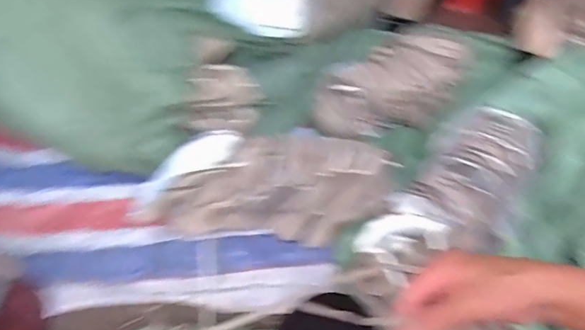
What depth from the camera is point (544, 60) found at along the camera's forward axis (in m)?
1.084

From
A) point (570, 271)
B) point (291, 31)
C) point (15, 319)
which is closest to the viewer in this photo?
point (570, 271)

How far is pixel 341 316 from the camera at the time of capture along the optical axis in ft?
1.540

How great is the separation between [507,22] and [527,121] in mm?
373

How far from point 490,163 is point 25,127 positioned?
37.26 inches

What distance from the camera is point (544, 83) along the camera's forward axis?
1.053 meters

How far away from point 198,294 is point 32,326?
0.315 m

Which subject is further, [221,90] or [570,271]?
[221,90]

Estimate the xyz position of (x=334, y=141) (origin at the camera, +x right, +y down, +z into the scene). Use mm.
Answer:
(85, -48, 905)

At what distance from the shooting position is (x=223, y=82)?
89.8cm

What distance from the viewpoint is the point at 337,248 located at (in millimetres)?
896

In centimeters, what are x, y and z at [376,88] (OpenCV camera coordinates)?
(17.4, -15.7, 92.0)

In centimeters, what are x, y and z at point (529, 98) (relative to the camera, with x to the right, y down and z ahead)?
(54.7, -15.4, 103.6)

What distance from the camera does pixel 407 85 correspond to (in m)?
0.922

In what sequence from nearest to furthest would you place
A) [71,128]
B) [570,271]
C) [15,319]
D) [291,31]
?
[570,271] → [15,319] → [71,128] → [291,31]

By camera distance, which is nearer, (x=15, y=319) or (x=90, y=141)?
(x=15, y=319)

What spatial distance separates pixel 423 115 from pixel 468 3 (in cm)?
41.9

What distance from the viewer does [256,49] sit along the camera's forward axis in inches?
40.15

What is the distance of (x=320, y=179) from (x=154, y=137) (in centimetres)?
34.5

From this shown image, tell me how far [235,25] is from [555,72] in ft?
2.505

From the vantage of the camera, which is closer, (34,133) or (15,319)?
(15,319)

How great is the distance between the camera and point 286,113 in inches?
42.41

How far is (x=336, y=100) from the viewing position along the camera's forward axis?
3.262 ft
